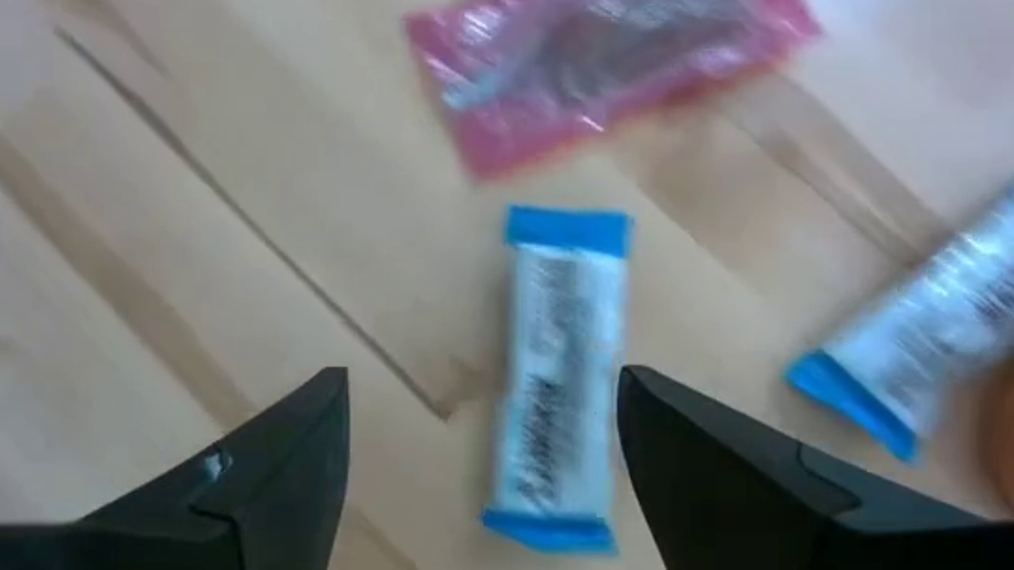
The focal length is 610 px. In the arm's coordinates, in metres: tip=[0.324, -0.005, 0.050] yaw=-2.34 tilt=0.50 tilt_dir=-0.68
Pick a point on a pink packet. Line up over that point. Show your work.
Pink packet: pixel (582, 42)
Where the gripper would land: (493, 394)
Error right in the image ≈ 0.028 m
Error up in the image ≈ 0.105 m
Image right, in the arm's axes = (cos(yaw), sin(yaw)) = (cos(-2.34), sin(-2.34)) = (-0.696, -0.718)
Image up, in the arm's axes = (-sin(yaw), cos(yaw)) = (0.718, -0.696)
Move = error right × image right + error up × image up = 0.028 × (-0.696, -0.718) + 0.105 × (0.718, -0.696) = (0.056, -0.093) m
New position = tip + move = (0.324, -0.005) + (0.056, -0.093) = (0.380, -0.098) m
Distance to move = √(0.056² + (-0.093)²) = 0.109 m
Lined up already (within 0.02 m)? 0.109 ≥ 0.02, so no
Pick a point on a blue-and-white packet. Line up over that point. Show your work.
Blue-and-white packet: pixel (552, 495)
Where the gripper would land: (493, 394)
Error right in the image ≈ 0.014 m
Error up in the image ≈ -0.025 m
Image right, in the arm's axes = (cos(yaw), sin(yaw)) = (cos(-2.34), sin(-2.34)) = (-0.696, -0.718)
Image up, in the arm's axes = (-sin(yaw), cos(yaw)) = (0.718, -0.696)
Move = error right × image right + error up × image up = 0.014 × (-0.696, -0.718) + (-0.025) × (0.718, -0.696) = (-0.028, 0.007) m
New position = tip + move = (0.324, -0.005) + (-0.028, 0.007) = (0.296, 0.002) m
Distance to move = √((-0.028)² + 0.007²) = 0.029 m
Lined up already (within 0.02 m)? 0.029 ≥ 0.02, so no
